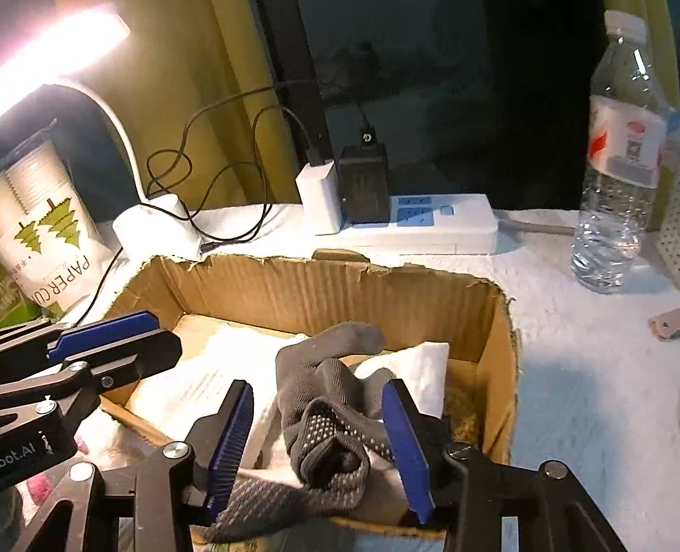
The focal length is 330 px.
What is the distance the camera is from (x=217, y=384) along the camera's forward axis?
20.6 cm

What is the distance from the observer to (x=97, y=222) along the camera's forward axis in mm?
518

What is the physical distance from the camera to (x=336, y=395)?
0.498 ft

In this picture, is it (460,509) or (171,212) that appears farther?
(171,212)

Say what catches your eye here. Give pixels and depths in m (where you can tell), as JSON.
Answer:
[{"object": "water bottle", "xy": [620, 162]}, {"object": "brown cardboard box", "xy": [322, 281], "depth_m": 0.205}, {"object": "lit desk lamp", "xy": [41, 70]}, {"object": "grey dotted glove", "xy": [328, 416], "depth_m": 0.144}, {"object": "white textured cloth", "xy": [209, 373], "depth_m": 0.214}]

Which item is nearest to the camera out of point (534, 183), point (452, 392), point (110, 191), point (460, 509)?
point (460, 509)

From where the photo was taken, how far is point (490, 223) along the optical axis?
10.99 inches

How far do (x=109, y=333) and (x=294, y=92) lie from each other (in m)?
0.546

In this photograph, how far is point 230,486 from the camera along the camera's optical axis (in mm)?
74

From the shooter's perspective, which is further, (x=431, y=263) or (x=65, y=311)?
(x=65, y=311)

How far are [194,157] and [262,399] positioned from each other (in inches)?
16.21

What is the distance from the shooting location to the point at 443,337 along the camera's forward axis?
19.7 centimetres

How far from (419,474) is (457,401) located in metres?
0.084

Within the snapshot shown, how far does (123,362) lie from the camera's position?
0.376ft

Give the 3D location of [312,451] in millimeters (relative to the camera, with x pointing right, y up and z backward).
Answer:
(-10, -72, -123)

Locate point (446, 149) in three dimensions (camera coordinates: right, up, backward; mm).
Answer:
(228, 272, -650)

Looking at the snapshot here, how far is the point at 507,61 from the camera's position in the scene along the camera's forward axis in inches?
20.18

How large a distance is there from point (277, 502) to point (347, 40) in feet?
2.266
